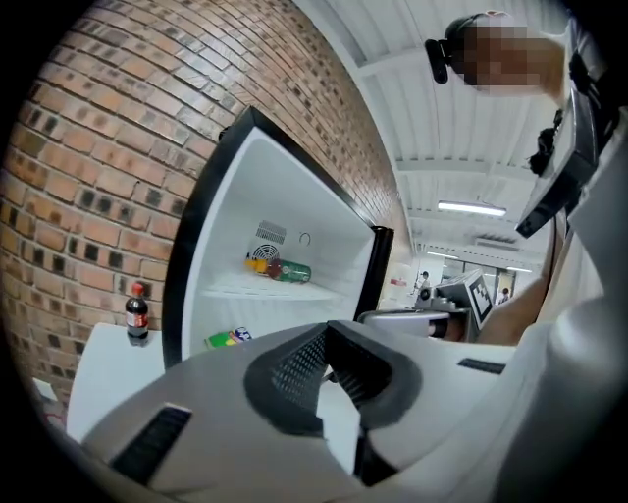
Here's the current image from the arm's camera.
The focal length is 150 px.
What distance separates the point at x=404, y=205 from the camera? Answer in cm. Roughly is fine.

253 centimeters

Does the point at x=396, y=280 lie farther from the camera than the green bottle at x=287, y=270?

yep

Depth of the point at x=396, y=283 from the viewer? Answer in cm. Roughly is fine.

154 centimeters

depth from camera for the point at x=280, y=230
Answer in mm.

416 millimeters

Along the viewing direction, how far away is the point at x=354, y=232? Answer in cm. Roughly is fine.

42 centimeters

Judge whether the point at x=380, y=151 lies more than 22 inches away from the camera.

yep

